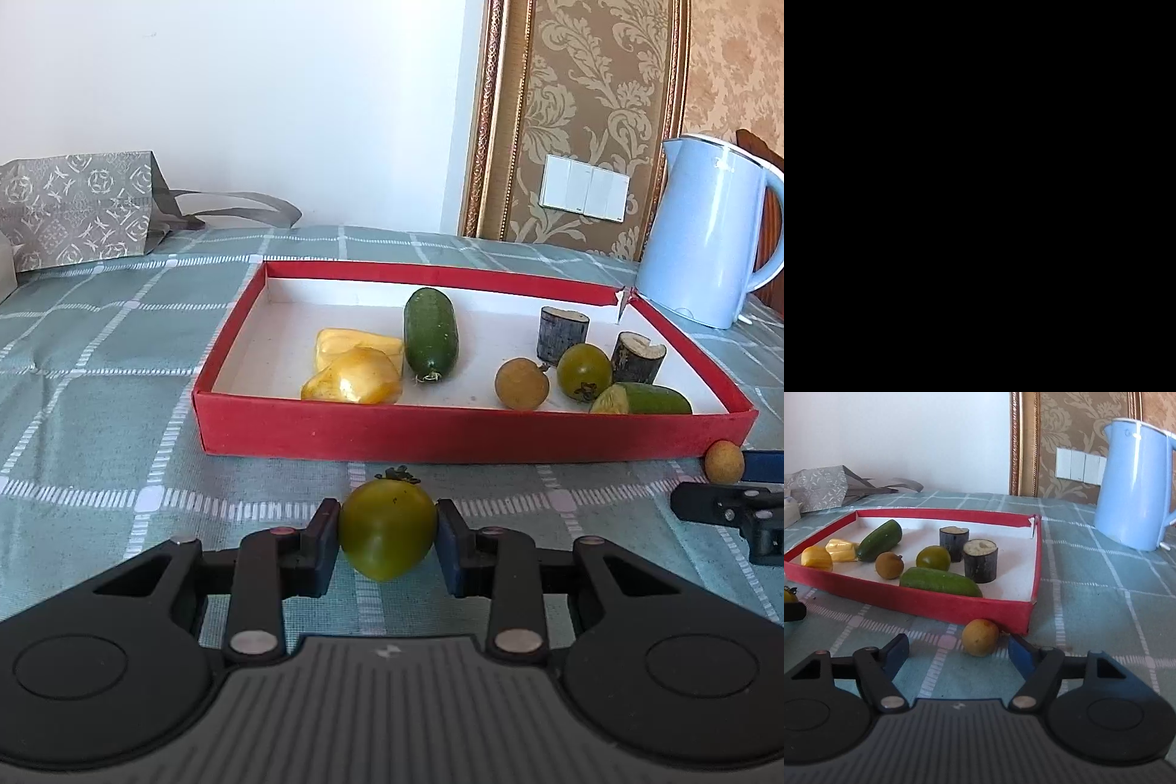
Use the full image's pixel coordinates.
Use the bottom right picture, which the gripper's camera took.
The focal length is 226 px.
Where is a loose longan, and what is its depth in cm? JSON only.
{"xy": [980, 637], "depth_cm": 14.8}
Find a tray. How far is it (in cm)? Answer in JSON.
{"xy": [917, 600], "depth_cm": 17.8}
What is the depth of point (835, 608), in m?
0.21
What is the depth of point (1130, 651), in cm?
14.7
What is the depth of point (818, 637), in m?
0.17
